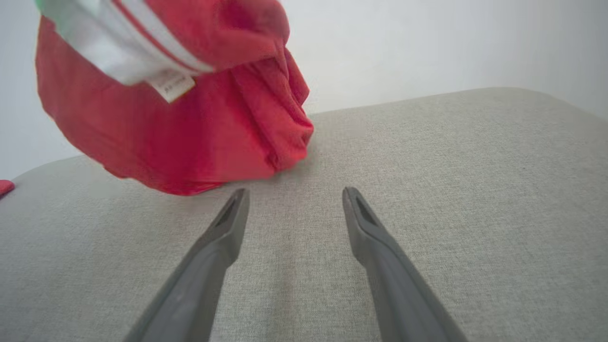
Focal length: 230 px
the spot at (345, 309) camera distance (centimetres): 14.0
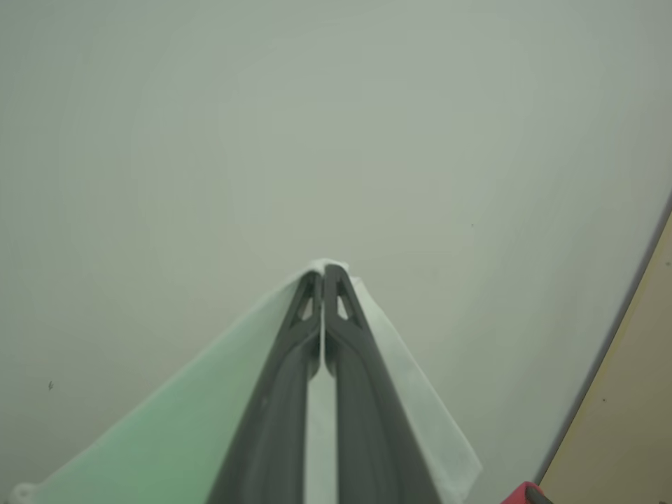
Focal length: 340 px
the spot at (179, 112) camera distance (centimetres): 32.0
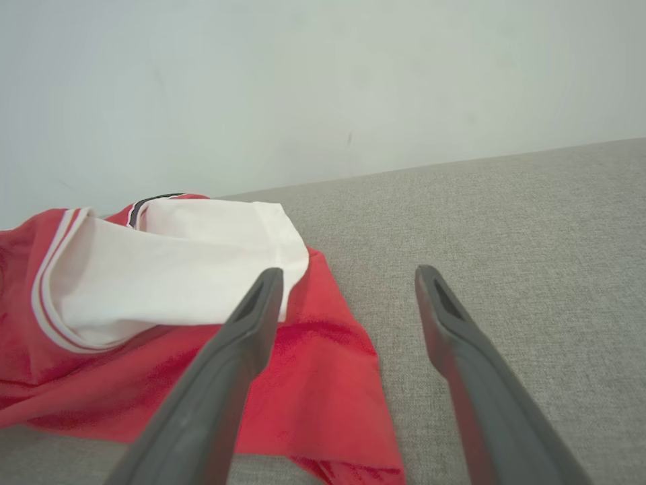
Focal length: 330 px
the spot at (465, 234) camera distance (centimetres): 22.7
